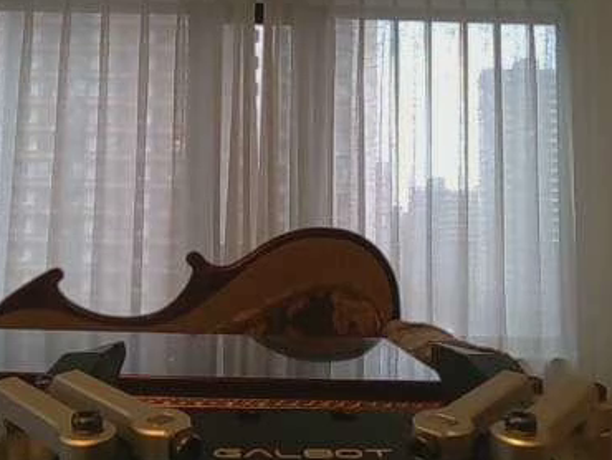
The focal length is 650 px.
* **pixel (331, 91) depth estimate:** 3.25 m
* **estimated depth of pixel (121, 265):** 3.08 m
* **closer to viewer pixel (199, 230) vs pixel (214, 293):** Pixel (214, 293)
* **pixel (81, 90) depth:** 3.09 m
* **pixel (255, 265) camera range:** 2.54 m
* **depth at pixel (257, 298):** 2.48 m
